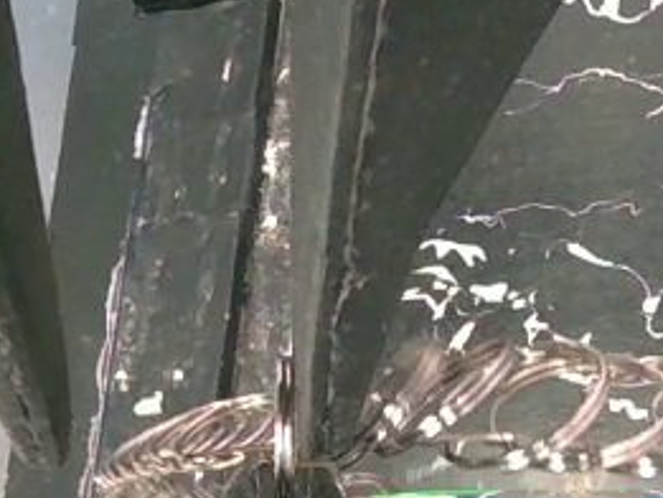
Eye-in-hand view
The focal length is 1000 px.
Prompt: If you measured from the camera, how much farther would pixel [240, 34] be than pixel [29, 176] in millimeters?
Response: Pixel [240, 34] sits 383 millimeters further back.

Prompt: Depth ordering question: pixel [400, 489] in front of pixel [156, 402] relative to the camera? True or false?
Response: True

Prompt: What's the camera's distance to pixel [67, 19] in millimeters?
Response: Approximately 558 millimeters.

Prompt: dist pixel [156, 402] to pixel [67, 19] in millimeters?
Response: Looks like 232 millimeters.

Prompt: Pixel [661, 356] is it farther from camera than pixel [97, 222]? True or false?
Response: False

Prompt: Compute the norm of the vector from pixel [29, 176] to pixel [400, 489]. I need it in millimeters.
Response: Around 291 millimeters.

